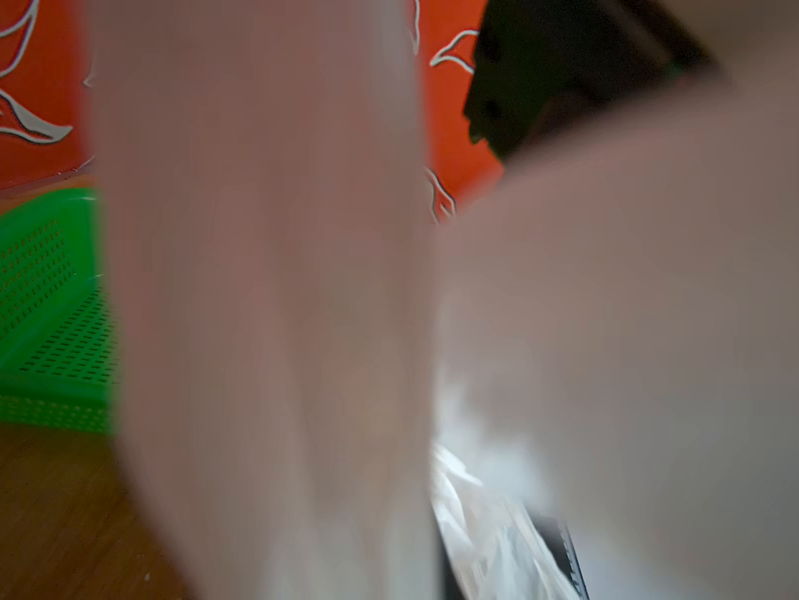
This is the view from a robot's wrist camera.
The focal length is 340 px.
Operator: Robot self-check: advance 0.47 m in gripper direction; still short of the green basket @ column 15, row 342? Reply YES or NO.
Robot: NO.
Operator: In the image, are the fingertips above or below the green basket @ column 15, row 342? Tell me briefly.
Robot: In the image, the fingertips are below the green basket @ column 15, row 342.
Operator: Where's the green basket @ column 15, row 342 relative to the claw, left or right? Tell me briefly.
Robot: Left, that's it.
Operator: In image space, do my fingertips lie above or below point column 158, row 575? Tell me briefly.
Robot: In the photo, the fingertips are above point column 158, row 575.
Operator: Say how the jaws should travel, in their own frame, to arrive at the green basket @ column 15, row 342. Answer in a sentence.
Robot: Move the gripper 0.357 m left, 0.092 m down and 0.193 m forward.
